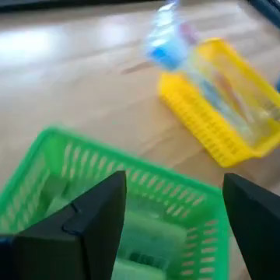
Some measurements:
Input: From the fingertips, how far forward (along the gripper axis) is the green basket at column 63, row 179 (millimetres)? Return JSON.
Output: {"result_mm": 76}
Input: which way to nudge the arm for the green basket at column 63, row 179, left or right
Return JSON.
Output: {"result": "left"}
